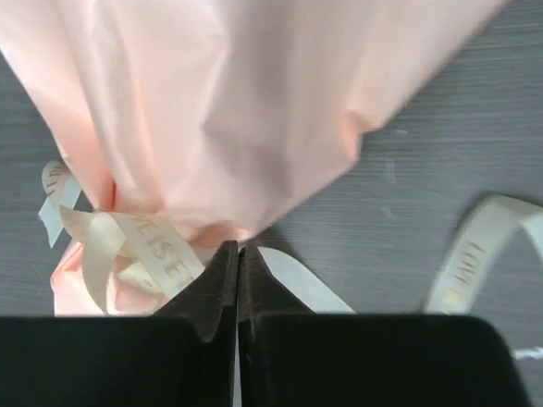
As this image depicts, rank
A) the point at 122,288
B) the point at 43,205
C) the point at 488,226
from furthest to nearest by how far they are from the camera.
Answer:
the point at 43,205 → the point at 488,226 → the point at 122,288

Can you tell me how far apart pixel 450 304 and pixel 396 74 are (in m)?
0.15

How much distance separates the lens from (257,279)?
103 mm

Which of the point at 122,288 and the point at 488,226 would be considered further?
the point at 488,226

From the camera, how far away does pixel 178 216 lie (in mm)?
204

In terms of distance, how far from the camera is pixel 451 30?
0.21 m

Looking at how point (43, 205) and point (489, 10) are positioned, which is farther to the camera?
point (43, 205)

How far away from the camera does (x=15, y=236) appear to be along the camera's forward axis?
31.7 centimetres

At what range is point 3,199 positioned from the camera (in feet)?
1.02

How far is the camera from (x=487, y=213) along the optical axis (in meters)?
0.25

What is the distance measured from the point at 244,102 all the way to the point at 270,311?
0.396 ft

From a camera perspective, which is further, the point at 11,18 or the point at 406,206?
the point at 406,206

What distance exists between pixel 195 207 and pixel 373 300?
144 mm

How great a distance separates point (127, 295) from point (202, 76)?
0.14 meters

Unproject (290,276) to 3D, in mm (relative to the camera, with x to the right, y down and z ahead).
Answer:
(12, 51, 282)

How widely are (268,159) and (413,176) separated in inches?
3.90

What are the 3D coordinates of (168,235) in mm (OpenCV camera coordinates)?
(-52, 16, 200)

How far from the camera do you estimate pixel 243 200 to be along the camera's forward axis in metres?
0.21

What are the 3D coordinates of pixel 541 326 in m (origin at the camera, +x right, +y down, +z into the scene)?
(0.168, 0.077, 0.259)

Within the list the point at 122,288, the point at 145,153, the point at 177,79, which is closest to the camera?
the point at 177,79

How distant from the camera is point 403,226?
0.26m

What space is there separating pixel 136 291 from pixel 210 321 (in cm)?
16.9

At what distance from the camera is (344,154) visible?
244mm
